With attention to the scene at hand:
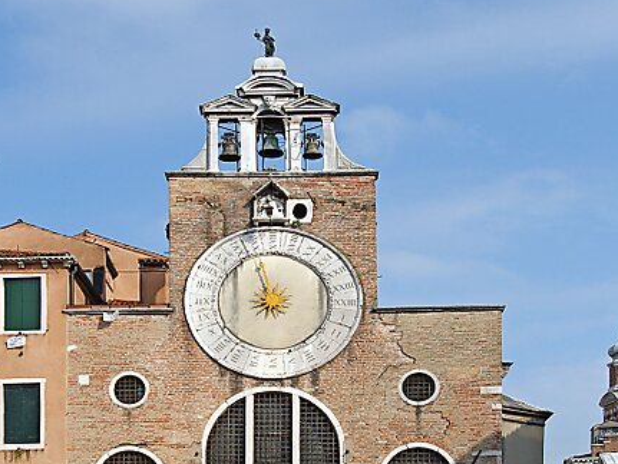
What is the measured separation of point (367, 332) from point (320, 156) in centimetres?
394

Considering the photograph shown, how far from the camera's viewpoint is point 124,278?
46575 millimetres

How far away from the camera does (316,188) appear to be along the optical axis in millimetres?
35329

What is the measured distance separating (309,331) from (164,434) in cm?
367

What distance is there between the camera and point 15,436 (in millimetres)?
34354

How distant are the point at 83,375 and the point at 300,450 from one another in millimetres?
4725

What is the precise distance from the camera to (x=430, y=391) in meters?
34.3

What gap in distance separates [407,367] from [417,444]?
5.25ft

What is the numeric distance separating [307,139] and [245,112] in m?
1.43

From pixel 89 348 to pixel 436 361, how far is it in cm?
716

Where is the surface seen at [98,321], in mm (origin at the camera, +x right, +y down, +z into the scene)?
(-4382, 1860, 34745)

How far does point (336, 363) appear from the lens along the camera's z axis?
113ft

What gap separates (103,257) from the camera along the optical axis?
43.2 meters

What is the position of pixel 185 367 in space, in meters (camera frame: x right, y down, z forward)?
(-2.54, 2.79, 34.49)

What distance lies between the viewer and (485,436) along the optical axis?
33.9 meters

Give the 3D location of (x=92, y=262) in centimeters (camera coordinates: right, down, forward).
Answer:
(-562, 80, 4345)

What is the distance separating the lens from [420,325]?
34.6 metres

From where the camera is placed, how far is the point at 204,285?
3496cm
